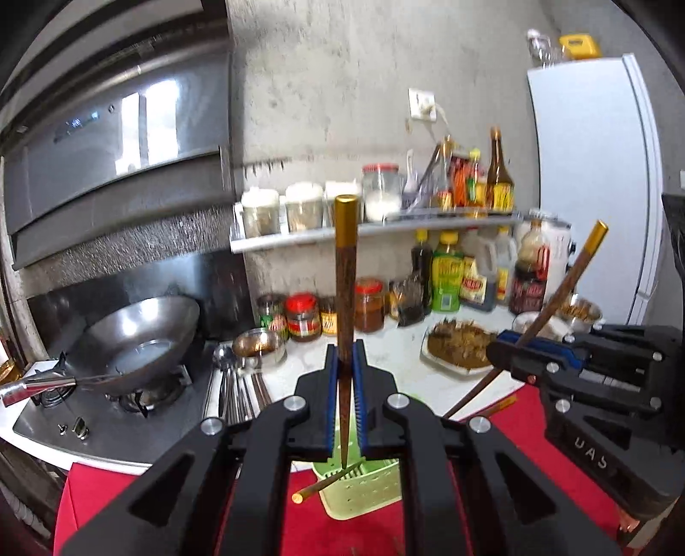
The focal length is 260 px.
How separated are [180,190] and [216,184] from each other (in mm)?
91

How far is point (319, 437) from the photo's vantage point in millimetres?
68

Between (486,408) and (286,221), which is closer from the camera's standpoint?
(486,408)

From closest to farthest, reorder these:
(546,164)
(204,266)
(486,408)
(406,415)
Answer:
(406,415) → (486,408) → (204,266) → (546,164)

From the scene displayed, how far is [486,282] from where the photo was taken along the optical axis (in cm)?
70.6

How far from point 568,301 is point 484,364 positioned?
46.7 cm

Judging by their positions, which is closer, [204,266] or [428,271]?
[204,266]

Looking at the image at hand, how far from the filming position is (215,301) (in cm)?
64.0

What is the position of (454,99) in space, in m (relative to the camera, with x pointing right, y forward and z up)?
(0.351, 0.607, 0.587)

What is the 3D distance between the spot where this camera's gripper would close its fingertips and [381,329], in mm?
593

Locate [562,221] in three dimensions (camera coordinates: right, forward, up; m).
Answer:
(0.730, 0.623, 0.220)

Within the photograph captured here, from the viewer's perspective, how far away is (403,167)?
22.04 inches

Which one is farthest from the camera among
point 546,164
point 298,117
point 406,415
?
point 546,164

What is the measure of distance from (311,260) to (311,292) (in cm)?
8.7

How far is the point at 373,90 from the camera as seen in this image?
55.5cm

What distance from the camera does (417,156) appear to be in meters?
0.650

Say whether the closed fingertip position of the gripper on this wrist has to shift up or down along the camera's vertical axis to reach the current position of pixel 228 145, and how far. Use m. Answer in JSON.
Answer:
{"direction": "up", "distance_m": 0.348}

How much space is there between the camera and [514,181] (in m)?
0.757

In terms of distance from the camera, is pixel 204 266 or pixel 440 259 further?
pixel 440 259

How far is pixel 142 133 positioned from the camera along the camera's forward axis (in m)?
0.398

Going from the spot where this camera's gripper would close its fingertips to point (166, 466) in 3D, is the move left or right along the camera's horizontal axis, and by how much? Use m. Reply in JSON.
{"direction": "left", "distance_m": 0.046}

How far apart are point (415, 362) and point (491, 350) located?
0.448 metres

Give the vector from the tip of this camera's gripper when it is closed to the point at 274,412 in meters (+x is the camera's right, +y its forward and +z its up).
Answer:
(-0.020, -0.058, -0.003)

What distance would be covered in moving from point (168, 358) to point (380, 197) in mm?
542

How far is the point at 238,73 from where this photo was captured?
456 mm

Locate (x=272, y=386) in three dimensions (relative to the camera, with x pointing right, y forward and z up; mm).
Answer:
(-145, 515, -207)
